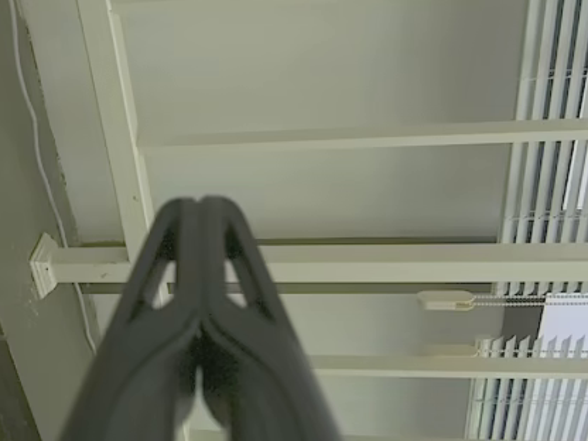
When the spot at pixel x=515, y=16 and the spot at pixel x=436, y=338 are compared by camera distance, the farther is the spot at pixel x=436, y=338.
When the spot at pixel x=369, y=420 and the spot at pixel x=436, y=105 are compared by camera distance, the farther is the spot at pixel x=369, y=420.
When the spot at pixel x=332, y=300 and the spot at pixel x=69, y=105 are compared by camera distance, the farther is the spot at pixel x=332, y=300.
